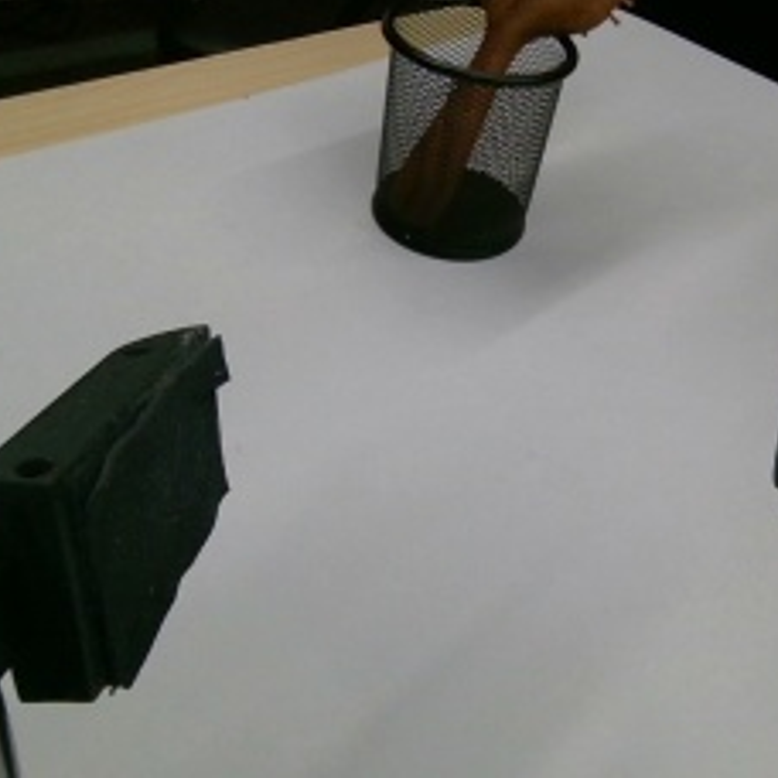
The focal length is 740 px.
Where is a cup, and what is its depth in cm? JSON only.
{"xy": [465, 117], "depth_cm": 32.1}
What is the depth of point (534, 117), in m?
0.33
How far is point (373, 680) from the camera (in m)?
0.22
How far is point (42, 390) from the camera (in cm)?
27.9
